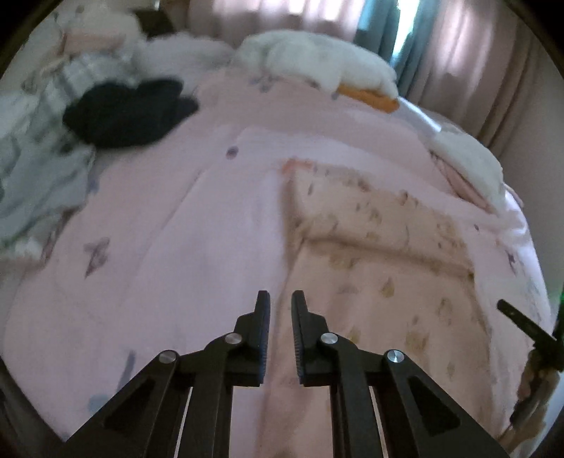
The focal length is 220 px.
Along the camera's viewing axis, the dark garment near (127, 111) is 30 cm out.
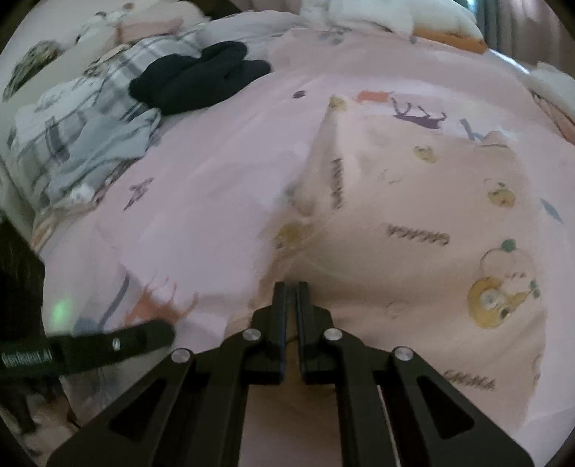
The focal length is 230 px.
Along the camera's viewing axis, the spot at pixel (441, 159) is 15 cm out.
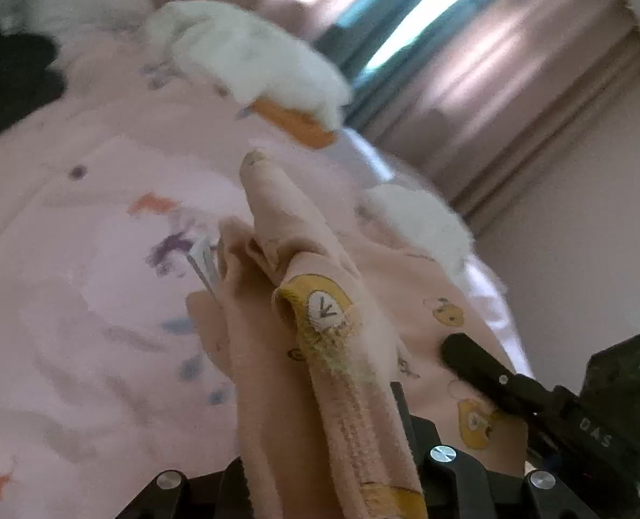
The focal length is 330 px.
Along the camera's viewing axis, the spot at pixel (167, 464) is 18 cm out.
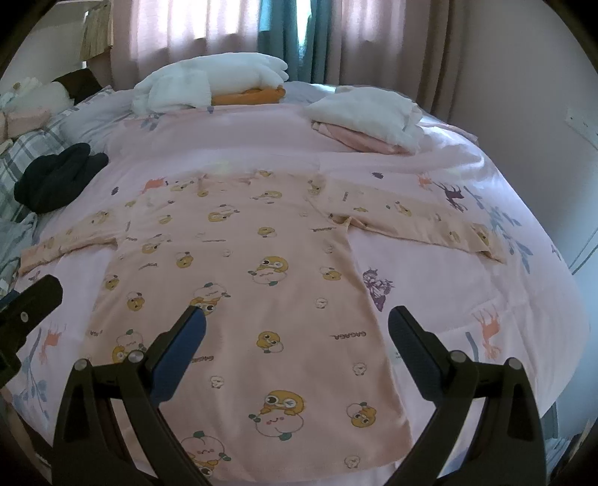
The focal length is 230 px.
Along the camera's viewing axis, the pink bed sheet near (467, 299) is 24 cm out.
